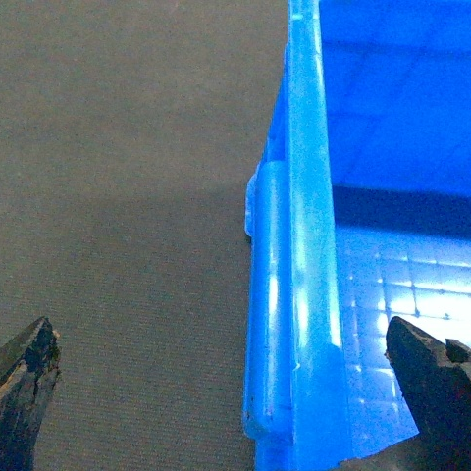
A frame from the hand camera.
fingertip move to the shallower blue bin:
Right by 13.4 cm, up by 0.4 cm and forward by 19.5 cm.
